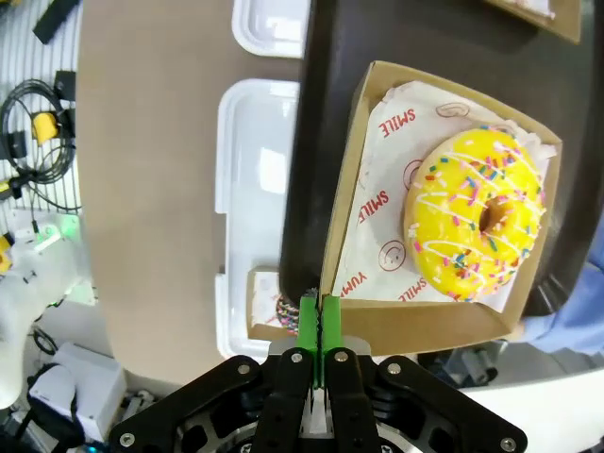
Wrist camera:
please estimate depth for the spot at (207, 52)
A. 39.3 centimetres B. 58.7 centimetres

A

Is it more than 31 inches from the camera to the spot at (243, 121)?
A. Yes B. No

B

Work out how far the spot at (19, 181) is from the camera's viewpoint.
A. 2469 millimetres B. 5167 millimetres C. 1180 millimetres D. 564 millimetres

D

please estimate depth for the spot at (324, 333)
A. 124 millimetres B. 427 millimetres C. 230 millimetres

A

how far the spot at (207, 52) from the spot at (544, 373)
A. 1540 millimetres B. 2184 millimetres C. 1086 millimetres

C

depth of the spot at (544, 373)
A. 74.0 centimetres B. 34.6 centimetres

A

